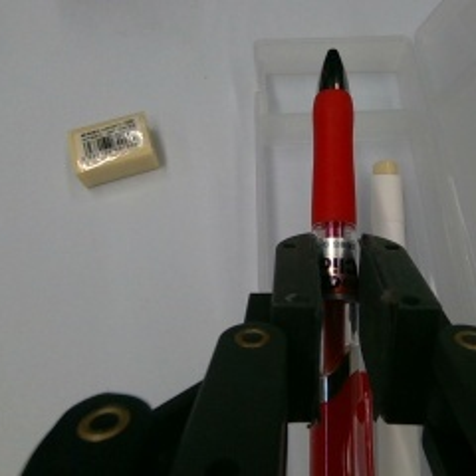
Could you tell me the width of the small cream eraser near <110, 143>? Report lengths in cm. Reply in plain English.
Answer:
Approximately 3.2 centimetres.
